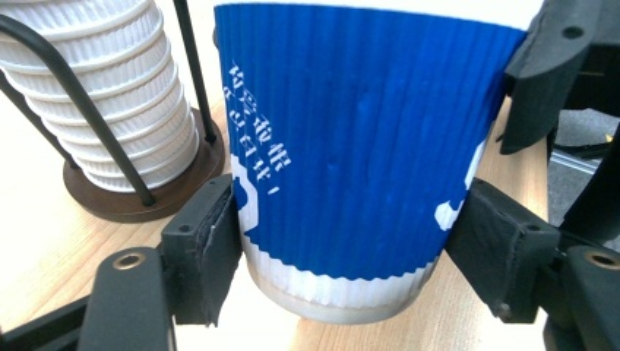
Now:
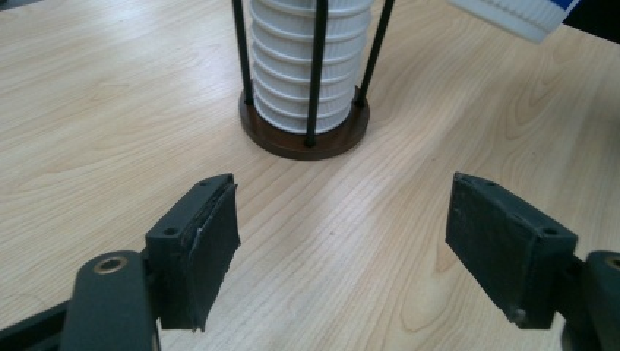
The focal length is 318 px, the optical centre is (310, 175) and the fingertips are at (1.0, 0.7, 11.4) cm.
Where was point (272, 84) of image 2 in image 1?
[88, 151]
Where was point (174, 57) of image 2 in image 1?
out of view
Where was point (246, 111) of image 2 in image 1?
[77, 181]
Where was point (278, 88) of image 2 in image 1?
[95, 154]
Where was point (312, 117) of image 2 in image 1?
[138, 175]
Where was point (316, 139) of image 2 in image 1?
[155, 195]
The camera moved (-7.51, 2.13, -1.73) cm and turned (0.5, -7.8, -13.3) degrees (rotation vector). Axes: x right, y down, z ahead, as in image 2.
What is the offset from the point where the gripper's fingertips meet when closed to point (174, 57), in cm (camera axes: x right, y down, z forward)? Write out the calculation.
Same point in image 1: out of view, so can't triangulate
Estimated depth ≈ 30.0 cm
Right of the camera = (x - centre x) * depth / focal length = (174 - 310) * 30.0 / 318 = -12.8 cm
Down from the camera = (y - centre y) * depth / focal length = (57 - 175) * 30.0 / 318 = -11.1 cm
Offset = (right, down, depth) - fingertips = (-12.8, -11.1, 30.0) - (1.0, 0.7, 11.4) = (-13.8, -11.8, 18.6) cm
Between the fingers? no
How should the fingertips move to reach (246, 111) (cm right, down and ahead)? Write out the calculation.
Same point in image 1: (77, 181)
Lens distortion: small
With the camera's turn undone = (77, 181) rotated by (-0.5, 7.8, 13.3) degrees = (142, 139)
Parallax in x = 142 - 246 = -104 px
Pixels from centre = 142 - 310 = -168 px
Depth = (focal length * move right - pixels from centre * move ahead) / parallax = (318 * (-7.51) - (-168) * (-1.73)) / (-104) = (-2388.18 - 290.64) / (-104) = -2678.82 / (-104) = 25.8 cm
Right of the camera = (x - centre x) * depth / focal length = (246 - 310) * 25.8 / 318 = -5.2 cm
Down from the camera = (y - centre y) * depth / focal length = (111 - 175) * 25.8 / 318 = -5.2 cm
Offset = (right, down, depth) - fingertips = (-5.2, -5.2, 25.8) - (1.0, 0.7, 11.4) = (-6.2, -5.9, 14.4) cm
Between the fingers? no
